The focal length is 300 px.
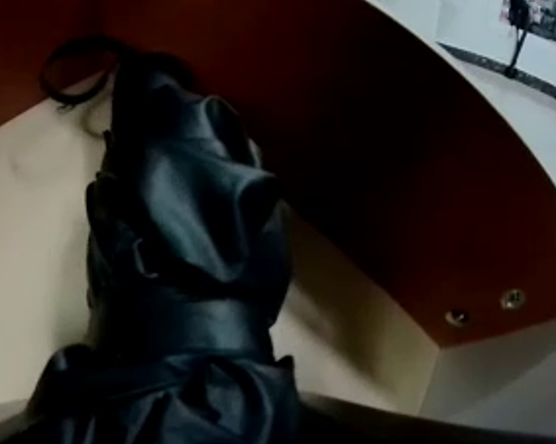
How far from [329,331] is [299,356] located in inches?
0.76

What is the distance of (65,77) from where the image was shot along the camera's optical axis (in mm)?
120

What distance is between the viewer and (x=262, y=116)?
13.1 centimetres

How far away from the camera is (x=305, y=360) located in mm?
122

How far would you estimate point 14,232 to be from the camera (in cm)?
8.5

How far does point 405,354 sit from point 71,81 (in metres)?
0.227

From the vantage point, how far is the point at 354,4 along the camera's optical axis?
0.304 feet

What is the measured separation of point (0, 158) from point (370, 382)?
204 mm

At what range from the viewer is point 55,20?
0.103 m

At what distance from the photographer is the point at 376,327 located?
0.481 ft

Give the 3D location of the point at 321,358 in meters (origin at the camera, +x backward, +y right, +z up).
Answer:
(-0.125, 0.021, -0.058)

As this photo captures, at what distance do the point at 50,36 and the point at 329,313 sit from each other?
0.628ft

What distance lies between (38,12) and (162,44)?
0.207ft

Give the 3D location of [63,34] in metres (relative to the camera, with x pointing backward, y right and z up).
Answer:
(-0.111, -0.099, 0.101)

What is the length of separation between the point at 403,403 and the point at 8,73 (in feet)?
0.866

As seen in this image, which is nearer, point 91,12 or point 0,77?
point 0,77

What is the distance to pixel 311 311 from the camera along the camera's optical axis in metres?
0.132

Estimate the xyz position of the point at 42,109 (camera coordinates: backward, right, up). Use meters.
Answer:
(-0.114, -0.114, 0.063)

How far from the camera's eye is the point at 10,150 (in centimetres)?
9.8
